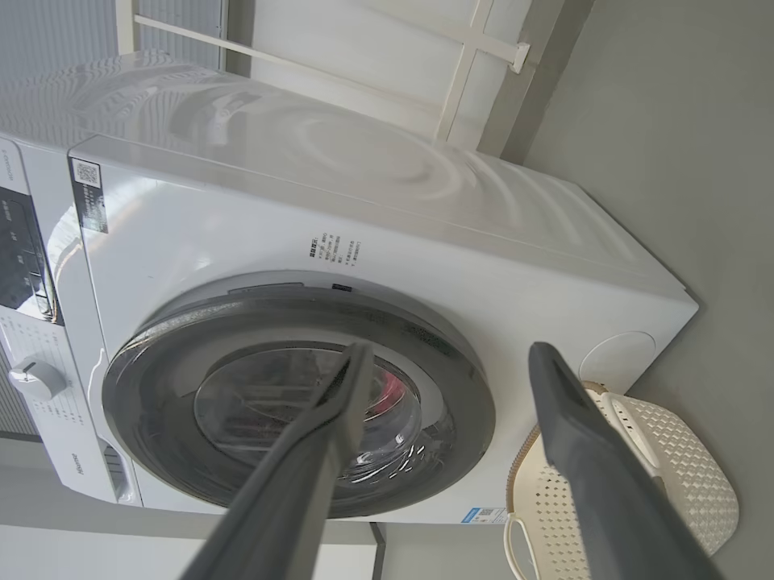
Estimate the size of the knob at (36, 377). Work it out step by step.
Actual size ≈ 5.2 cm
Opposite edges: (24, 362), (52, 397)
Apparent size = √((52 - 24)² + (397 - 362)²) = 45 px
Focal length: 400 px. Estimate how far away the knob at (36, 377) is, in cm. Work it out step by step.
Distance = focal length × actual size / apparent size = 400 × 5.2 / 45 = 46.2 cm
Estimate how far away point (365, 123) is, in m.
0.67
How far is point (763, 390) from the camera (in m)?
0.44
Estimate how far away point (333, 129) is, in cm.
57.5
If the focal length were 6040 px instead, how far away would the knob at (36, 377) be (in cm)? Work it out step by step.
Distance = focal length × actual size / apparent size = 6040 × 5.2 / 45 = 698.0 cm
